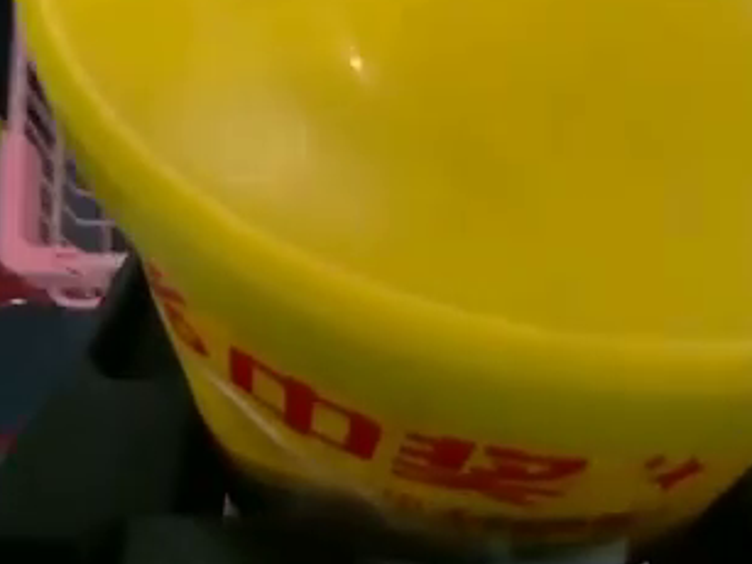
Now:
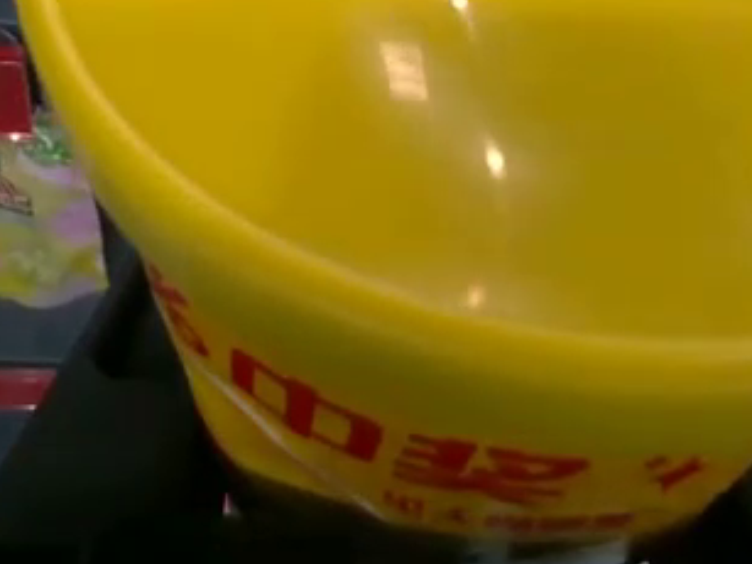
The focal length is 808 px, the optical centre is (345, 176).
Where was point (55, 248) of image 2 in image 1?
out of view
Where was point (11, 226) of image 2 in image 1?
out of view
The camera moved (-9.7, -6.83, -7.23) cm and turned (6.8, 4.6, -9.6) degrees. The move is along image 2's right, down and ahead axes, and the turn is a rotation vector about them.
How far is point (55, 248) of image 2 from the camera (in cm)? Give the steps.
In image 1: out of view, so can't triangulate
Estimated depth ≈ 61.8 cm
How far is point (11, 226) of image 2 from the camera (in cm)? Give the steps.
In image 1: out of view, so can't triangulate
Estimated depth ≈ 60.2 cm
